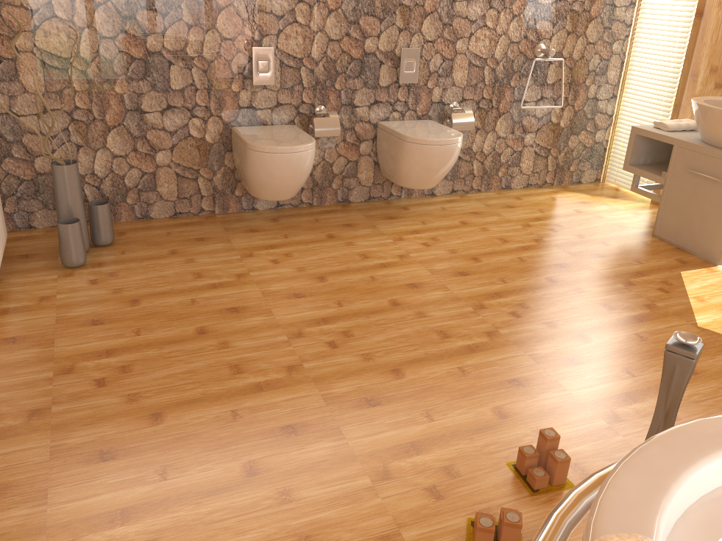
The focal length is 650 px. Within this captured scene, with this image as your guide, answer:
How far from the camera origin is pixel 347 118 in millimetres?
3837

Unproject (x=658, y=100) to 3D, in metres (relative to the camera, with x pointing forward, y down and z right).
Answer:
(4.25, -1.11, 1.93)

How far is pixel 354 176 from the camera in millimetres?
4005

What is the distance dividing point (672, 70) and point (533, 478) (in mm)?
3307

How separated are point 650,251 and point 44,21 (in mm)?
3296

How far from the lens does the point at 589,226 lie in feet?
12.8

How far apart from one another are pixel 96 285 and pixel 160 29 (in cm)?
135

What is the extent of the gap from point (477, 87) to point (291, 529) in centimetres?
315

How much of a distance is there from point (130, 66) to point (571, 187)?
3.03 meters

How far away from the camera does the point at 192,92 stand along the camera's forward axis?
3.45 meters

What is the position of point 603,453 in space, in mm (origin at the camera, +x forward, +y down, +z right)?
(1993, 558, 738)

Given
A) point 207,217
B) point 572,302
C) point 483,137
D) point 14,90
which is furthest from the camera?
point 483,137

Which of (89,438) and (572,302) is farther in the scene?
(572,302)

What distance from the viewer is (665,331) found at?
2.73m

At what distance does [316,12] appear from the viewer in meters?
3.53

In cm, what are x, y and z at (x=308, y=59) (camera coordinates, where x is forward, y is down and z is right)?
(361, -117, -29)

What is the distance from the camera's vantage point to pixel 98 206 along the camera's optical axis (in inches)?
125

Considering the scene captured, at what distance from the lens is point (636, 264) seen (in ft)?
11.1

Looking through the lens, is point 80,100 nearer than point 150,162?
Yes

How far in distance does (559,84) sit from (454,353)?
2569mm

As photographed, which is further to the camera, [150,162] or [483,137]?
[483,137]

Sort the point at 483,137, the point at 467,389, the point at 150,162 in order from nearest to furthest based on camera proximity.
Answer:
the point at 467,389
the point at 150,162
the point at 483,137

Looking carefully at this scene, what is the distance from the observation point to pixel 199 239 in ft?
11.2
